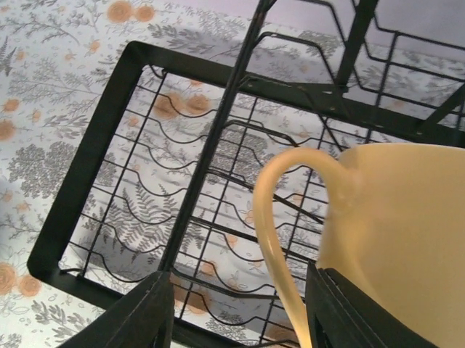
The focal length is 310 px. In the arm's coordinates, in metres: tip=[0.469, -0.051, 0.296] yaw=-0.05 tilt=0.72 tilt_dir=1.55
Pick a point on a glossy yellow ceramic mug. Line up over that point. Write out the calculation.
Glossy yellow ceramic mug: pixel (434, 235)
Spot straight below the gripper: (256, 271)
Gap right in the image ≈ 0.062 m
Gap up in the image ≈ 0.016 m
Image right, in the arm's axes = (cos(yaw), sin(yaw)) = (cos(-0.05), sin(-0.05)) = (0.999, -0.050)
Image up, in the arm's axes = (-sin(yaw), cos(yaw)) = (0.050, 0.999)
Move = gap right × image right + gap up × image up = 0.062 × (0.999, -0.050) + 0.016 × (0.050, 0.999) = (0.063, 0.013) m
Goal = tip + move = (0.469, -0.051) + (0.063, 0.013) = (0.532, -0.038) m
Distance to move = √(0.063² + 0.013²) = 0.064 m
Already lined up (within 0.02 m)? 0.064 ≥ 0.02, so no
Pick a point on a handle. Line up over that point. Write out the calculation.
Handle: pixel (312, 157)
Spot straight below the gripper: (256, 271)
Gap right in the image ≈ 0.024 m
Gap up in the image ≈ 0.043 m
Image right, in the arm's axes = (cos(yaw), sin(yaw)) = (cos(-0.05), sin(-0.05)) = (0.999, -0.050)
Image up, in the arm's axes = (-sin(yaw), cos(yaw)) = (0.050, 0.999)
Move = gap right × image right + gap up × image up = 0.024 × (0.999, -0.050) + 0.043 × (0.050, 0.999) = (0.026, 0.042) m
Goal = tip + move = (0.469, -0.051) + (0.026, 0.042) = (0.495, -0.009) m
Distance to move = √(0.026² + 0.042²) = 0.049 m
Already lined up (within 0.02 m)? 0.049 ≥ 0.02, so no
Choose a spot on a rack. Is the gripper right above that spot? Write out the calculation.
Rack: pixel (130, 226)
Spot straight below the gripper: (256, 271)
Gap right in the image ≈ -0.157 m
Gap up in the image ≈ 0.053 m
Image right, in the arm's axes = (cos(yaw), sin(yaw)) = (cos(-0.05), sin(-0.05)) = (0.999, -0.050)
Image up, in the arm's axes = (-sin(yaw), cos(yaw)) = (0.050, 0.999)
Move = gap right × image right + gap up × image up = -0.157 × (0.999, -0.050) + 0.053 × (0.050, 0.999) = (-0.154, 0.061) m
Goal = tip + move = (0.469, -0.051) + (-0.154, 0.061) = (0.315, 0.010) m
Distance to move = √((-0.154)² + 0.061²) = 0.166 m
Lined up (within 0.02 m)? 0.166 ≥ 0.02, so no
